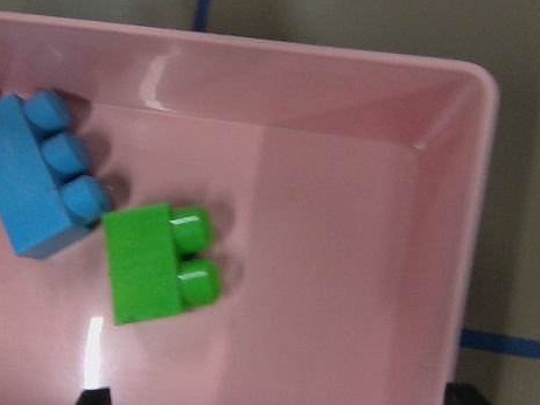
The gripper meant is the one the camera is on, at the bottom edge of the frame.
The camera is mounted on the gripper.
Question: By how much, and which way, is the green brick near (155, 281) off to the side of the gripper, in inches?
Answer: I'd say 2.2 inches to the left.

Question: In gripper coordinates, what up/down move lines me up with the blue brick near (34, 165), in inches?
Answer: Move 2.4 inches up.

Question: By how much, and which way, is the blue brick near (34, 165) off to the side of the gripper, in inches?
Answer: I'd say 5.1 inches to the left.

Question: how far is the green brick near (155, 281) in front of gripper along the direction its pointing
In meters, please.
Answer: Roughly 0.138 meters ahead of the tips.

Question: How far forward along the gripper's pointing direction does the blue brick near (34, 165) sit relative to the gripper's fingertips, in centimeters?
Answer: Looks like 16.8 centimeters.

